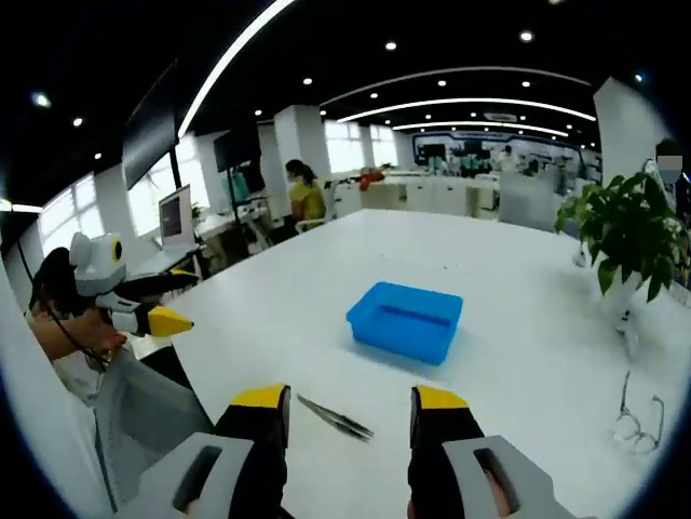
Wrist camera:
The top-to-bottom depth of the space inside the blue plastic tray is 1.9 inches.
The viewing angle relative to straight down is 67 degrees.
